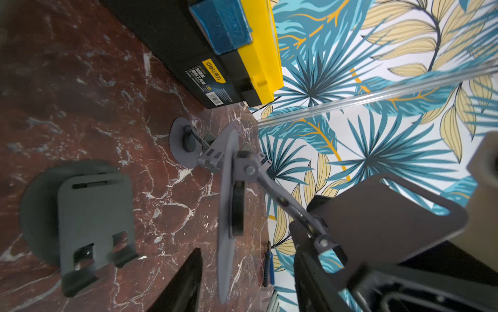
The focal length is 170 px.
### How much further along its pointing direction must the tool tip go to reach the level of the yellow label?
It's 25.1 cm.

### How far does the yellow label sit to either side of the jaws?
6.4 cm to the left, roughly.

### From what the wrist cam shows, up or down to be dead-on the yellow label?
Up, as the camera sees it.

